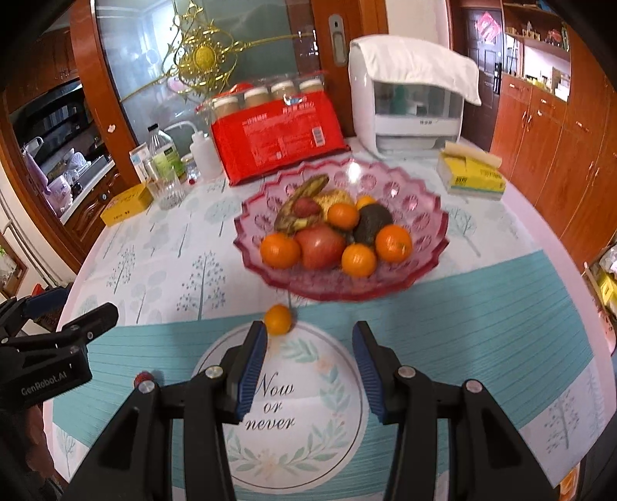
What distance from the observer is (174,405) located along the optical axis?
0.202 feet

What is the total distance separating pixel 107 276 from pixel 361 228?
523 millimetres

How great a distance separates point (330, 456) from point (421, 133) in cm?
57.8

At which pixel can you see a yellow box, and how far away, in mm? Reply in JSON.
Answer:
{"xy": [127, 204], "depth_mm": 493}

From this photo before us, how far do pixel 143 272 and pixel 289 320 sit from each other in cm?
31.3

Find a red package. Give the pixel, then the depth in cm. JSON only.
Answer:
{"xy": [278, 143], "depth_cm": 45.3}

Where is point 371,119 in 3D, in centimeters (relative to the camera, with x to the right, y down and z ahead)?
(13.0, -30.3, 41.0)

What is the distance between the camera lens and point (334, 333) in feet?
0.846

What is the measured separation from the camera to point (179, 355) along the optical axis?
0.258 metres

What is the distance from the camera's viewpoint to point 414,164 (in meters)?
0.471

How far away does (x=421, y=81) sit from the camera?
309mm

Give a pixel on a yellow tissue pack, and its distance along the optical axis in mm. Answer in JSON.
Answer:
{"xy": [472, 174], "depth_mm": 346}

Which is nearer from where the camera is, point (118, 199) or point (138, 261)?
point (138, 261)

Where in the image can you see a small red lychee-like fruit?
(144,377)

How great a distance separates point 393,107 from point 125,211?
72.3 cm

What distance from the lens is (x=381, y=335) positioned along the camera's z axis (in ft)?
0.814

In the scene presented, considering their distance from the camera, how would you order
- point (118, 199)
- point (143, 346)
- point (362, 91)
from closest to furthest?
point (143, 346) < point (362, 91) < point (118, 199)

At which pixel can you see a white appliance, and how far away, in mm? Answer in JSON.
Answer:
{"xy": [409, 100], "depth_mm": 377}

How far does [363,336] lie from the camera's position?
10.1 cm

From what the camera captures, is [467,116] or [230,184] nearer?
[230,184]

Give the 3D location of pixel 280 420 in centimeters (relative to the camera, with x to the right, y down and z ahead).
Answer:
(-2.9, 15.8, 20.2)

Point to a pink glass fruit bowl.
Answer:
(424, 247)

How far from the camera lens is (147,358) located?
256 millimetres
